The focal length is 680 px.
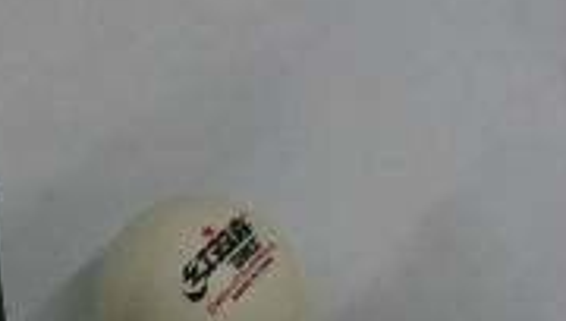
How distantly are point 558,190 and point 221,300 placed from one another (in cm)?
10.7

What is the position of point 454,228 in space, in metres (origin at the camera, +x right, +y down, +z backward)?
(0.043, 0.017, -0.171)

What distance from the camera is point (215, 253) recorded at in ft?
0.386

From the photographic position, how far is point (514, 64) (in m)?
0.201

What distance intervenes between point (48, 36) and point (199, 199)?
0.086m

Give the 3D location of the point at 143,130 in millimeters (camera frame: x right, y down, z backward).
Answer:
(-36, -7, -174)

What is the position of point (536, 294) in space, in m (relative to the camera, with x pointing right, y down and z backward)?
(0.061, 0.033, -0.165)

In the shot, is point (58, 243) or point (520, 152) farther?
point (520, 152)

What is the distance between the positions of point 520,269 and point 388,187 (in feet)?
0.124

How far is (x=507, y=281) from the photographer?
16.5 cm

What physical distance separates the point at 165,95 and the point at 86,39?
2.8cm

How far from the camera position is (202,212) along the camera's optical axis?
12.3 cm

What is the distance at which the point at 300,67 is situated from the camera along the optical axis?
0.191m

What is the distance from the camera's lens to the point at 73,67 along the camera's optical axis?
181 millimetres

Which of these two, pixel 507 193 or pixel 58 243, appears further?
pixel 507 193

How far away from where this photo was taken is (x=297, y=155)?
0.176m

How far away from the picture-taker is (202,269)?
0.116 metres

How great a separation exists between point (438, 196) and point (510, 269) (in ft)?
0.082

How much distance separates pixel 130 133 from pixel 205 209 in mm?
57

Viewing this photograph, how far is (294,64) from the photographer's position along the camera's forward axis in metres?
0.191
